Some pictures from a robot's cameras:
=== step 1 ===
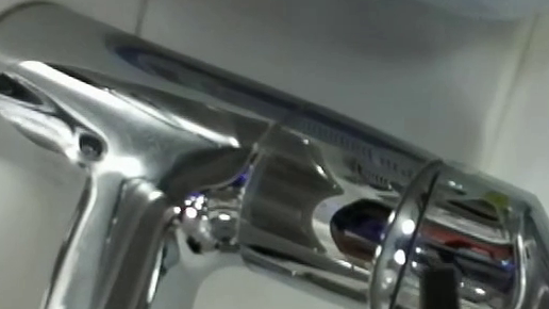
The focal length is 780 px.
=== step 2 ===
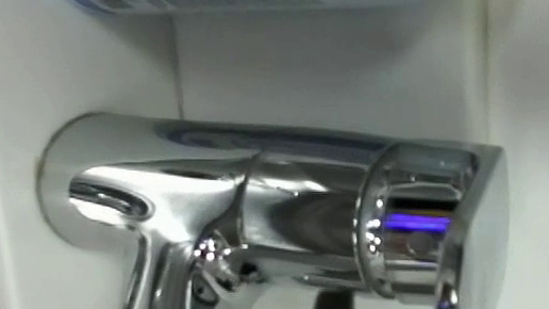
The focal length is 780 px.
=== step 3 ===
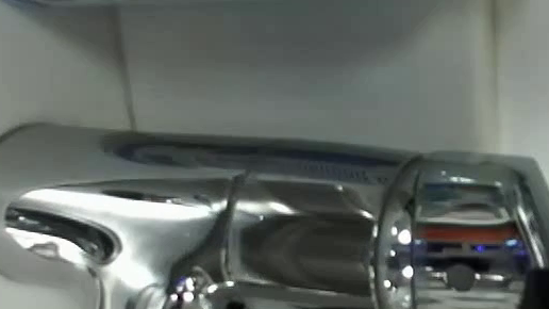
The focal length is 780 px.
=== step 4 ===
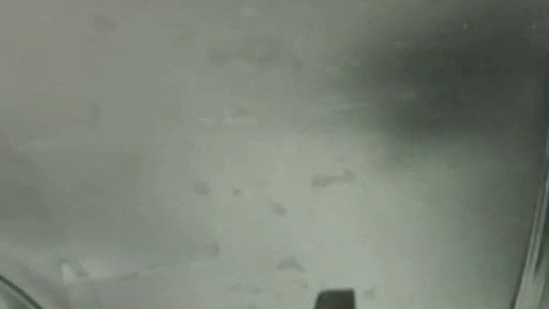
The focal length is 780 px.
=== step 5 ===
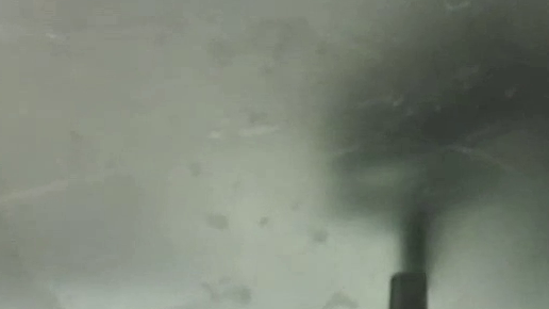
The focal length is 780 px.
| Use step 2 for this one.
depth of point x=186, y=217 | 28.1 cm |
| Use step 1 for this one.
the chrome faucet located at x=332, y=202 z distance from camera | 22.7 cm |
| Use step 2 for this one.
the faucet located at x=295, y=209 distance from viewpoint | 25.7 cm |
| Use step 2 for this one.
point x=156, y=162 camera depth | 30.0 cm |
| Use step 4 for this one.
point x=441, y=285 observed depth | 22.3 cm |
